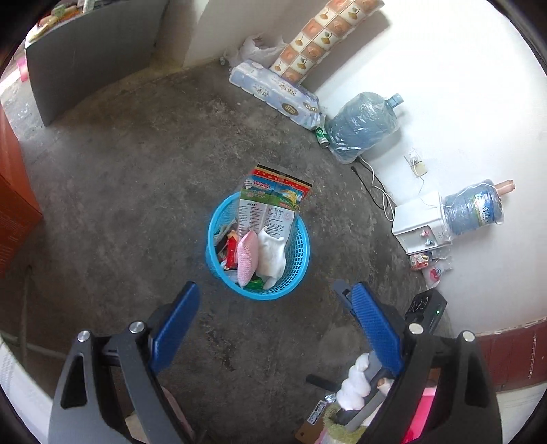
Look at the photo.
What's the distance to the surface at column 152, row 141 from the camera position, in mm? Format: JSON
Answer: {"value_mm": 590}
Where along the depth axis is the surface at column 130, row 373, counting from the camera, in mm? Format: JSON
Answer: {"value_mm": 45}
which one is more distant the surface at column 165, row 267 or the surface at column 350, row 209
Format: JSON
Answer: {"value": "surface at column 350, row 209"}
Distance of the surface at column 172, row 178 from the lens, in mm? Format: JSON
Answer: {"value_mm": 603}
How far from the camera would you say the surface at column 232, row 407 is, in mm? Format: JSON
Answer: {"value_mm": 496}
